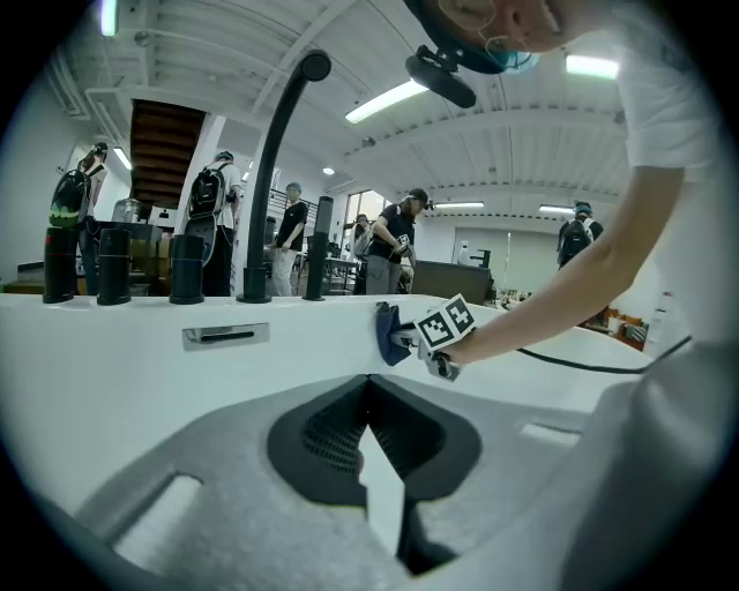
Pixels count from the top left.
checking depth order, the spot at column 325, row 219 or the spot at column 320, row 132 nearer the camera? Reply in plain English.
That would be the spot at column 325, row 219.
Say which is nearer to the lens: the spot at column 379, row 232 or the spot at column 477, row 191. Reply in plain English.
The closer one is the spot at column 379, row 232.
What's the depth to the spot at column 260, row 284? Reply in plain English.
The depth is 237 millimetres.
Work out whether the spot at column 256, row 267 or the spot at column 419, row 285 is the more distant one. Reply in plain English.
The spot at column 419, row 285 is deeper.
